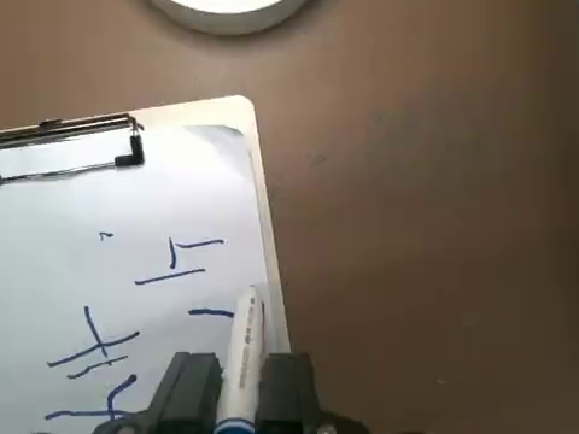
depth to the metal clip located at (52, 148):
25.0 centimeters
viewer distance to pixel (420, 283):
28.3 centimeters
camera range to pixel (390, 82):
26.9 centimeters
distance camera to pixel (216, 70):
25.9 centimeters
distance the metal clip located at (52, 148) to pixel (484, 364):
28.6 centimeters
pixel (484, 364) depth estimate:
29.2 centimeters
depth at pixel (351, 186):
27.3 centimeters
